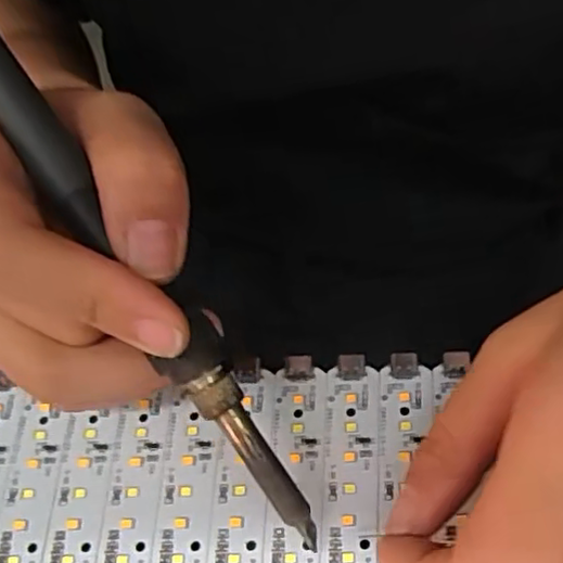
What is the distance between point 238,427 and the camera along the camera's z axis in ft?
0.61

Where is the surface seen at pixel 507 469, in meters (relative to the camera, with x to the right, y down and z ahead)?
(0.047, 0.039, 0.136)

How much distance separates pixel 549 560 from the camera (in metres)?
0.12

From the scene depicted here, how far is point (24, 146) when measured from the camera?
0.621 feet

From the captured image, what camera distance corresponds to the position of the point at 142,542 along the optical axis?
20.6cm

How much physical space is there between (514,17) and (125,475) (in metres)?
0.20

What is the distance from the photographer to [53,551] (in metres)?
0.21

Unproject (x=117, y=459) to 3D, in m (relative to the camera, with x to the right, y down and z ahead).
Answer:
(-0.052, 0.058, 0.224)

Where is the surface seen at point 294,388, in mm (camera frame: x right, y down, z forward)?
(5, 36, 223)

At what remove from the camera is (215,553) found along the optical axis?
0.20 m

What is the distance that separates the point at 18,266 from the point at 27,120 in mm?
44

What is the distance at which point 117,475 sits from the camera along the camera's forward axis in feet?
0.72

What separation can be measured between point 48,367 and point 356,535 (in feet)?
0.32

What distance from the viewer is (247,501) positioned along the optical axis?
0.676ft

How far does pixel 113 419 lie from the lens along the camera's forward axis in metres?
0.23
